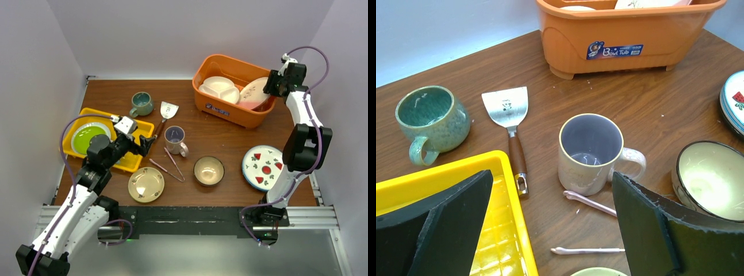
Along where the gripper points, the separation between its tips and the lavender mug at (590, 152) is 16.3 cm.
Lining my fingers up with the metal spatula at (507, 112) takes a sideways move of 10.3 cm to the left.
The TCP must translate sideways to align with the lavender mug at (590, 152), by 5.5 cm to the right.
